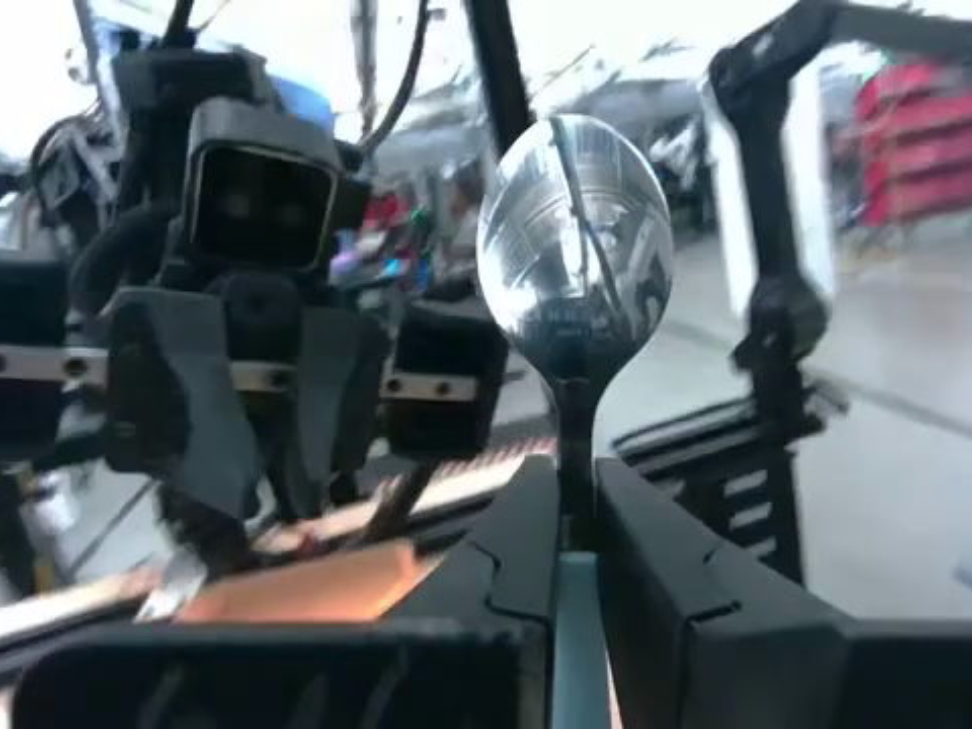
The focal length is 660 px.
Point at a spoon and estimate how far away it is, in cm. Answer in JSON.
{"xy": [574, 225], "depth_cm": 9.9}
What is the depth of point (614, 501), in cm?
8.6
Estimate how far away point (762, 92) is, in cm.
60.3
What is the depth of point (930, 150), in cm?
473.9
